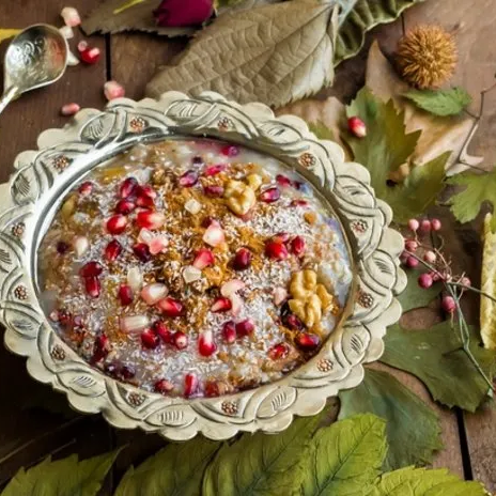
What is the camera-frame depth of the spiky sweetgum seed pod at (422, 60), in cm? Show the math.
Edge pixels: (426, 24), (426, 89)
True size parallel to the image plane ≈ 3.1 cm
Size in the image = 89 - 24 = 65 px
Focal length ≈ 1370 px
Depth = focal length × true size / size in the image = 1370 × 3.1 / 65 = 65.3 cm
